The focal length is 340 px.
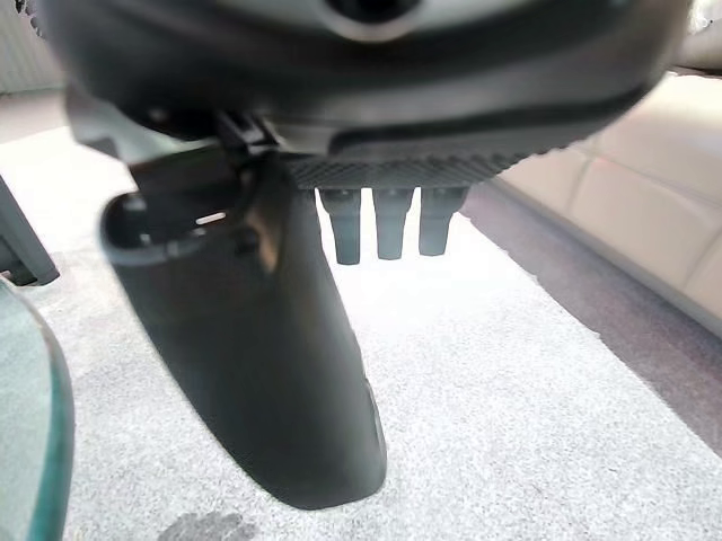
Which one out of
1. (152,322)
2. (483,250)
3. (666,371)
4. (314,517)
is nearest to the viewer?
(152,322)

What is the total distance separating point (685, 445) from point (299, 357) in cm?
56.9

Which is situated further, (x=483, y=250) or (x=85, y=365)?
(x=483, y=250)

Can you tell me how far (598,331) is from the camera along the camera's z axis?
579 mm

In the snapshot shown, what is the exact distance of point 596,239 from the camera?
27.47 inches

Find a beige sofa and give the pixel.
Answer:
[632, 192]

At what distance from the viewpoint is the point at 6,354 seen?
155 mm

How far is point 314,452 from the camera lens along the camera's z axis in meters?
0.075

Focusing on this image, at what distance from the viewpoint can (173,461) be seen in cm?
43.7

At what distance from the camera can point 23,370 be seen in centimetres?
15.0

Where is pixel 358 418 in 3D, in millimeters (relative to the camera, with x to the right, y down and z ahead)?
(-1, 34, 83)

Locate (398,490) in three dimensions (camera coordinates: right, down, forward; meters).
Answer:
(0.043, 0.240, 0.387)

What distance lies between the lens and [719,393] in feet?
1.548

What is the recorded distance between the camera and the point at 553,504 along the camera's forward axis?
36.7 cm

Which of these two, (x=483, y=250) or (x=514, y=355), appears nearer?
(x=514, y=355)

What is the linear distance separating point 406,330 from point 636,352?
363 millimetres

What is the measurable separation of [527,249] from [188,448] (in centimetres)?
76.6

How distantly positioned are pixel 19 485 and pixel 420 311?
0.572 metres
